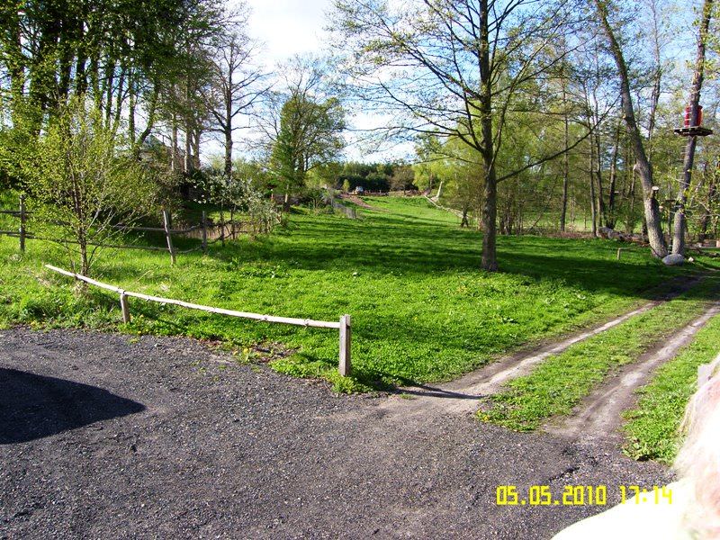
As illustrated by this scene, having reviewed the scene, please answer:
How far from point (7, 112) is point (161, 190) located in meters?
6.08

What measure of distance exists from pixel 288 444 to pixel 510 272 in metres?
11.9

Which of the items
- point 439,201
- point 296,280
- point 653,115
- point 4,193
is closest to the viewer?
point 296,280

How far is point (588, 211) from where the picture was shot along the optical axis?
4188cm

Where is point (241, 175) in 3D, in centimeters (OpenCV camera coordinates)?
(-710, -564, 2939)

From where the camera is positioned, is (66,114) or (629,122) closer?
(66,114)

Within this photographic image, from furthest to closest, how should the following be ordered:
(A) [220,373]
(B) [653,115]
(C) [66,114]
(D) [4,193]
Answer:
1. (B) [653,115]
2. (D) [4,193]
3. (C) [66,114]
4. (A) [220,373]

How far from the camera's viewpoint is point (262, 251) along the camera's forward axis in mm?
16797

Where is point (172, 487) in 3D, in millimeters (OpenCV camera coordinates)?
(-1642, 1902, 4285)

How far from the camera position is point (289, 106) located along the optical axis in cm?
3619

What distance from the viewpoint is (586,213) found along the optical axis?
4250 centimetres

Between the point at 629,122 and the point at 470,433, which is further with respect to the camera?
the point at 629,122

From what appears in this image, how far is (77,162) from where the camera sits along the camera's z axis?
10.4 meters

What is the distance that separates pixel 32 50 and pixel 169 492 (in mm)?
18740

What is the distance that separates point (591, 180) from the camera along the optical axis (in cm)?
3459

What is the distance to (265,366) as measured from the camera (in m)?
7.49

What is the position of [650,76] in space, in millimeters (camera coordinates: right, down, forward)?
(8556, -5718, 14438)

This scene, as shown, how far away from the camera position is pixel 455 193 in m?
36.1

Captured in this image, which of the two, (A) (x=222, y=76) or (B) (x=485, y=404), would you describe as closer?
(B) (x=485, y=404)

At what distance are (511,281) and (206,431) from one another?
35.4 feet

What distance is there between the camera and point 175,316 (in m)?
9.64

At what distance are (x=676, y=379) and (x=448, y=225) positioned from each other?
3462cm

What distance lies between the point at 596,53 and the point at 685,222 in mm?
10975
